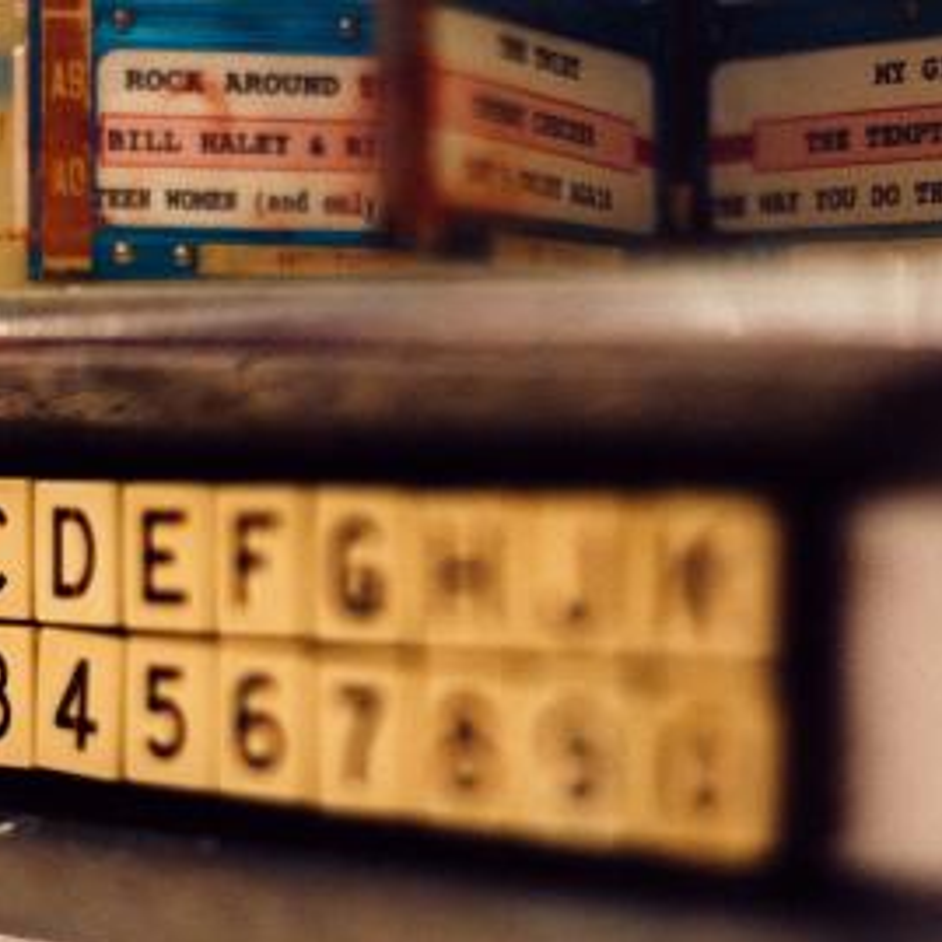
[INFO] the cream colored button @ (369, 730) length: 2.1 centimetres
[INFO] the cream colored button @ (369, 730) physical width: 1.2 centimetres
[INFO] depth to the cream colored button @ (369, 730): 32.3 centimetres
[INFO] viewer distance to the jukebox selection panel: 32.6 centimetres
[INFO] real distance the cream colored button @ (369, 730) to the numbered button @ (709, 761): 4.5 centimetres
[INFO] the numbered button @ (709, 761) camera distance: 30.6 centimetres
